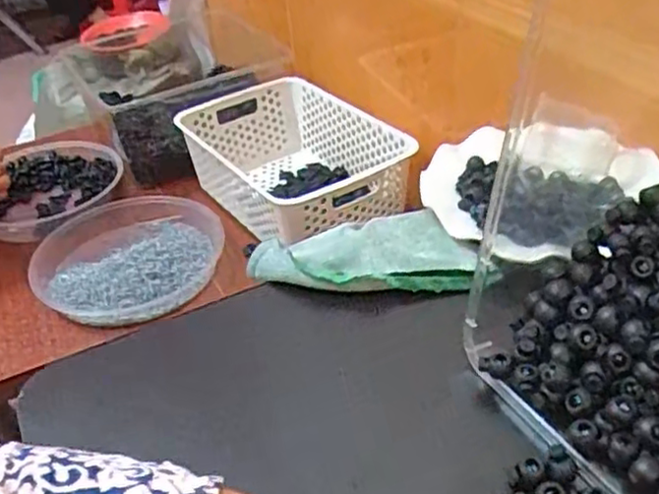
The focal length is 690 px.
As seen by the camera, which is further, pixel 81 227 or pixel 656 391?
pixel 81 227

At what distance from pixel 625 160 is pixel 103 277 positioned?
600 mm

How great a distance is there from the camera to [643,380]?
35.8 cm

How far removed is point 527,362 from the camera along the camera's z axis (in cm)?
39.6

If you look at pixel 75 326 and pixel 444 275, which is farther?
pixel 75 326

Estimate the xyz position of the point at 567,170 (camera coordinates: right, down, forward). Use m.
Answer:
(0.192, -0.061, 0.566)

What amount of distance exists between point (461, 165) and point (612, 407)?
0.269 m

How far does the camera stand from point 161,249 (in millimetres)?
903

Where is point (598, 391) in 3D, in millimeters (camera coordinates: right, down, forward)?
(142, 76, 369)

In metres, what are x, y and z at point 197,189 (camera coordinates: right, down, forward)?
(-0.203, -0.088, 1.061)

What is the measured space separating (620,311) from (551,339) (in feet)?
0.130

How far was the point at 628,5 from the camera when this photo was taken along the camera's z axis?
1.679 feet

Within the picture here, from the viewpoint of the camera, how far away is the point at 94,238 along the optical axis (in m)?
0.974

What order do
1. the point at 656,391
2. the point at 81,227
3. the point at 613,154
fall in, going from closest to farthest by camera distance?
the point at 656,391 → the point at 613,154 → the point at 81,227

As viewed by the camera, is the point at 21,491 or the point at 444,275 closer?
the point at 21,491

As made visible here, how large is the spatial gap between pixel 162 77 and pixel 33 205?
670mm

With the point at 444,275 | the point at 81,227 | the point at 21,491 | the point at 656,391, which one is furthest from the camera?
the point at 81,227

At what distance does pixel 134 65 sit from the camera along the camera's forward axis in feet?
5.469

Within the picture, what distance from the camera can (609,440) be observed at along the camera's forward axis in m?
0.355

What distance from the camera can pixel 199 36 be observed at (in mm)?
1706

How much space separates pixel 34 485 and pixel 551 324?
27.6 centimetres

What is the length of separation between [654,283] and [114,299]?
620mm

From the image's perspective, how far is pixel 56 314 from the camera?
83.0 centimetres
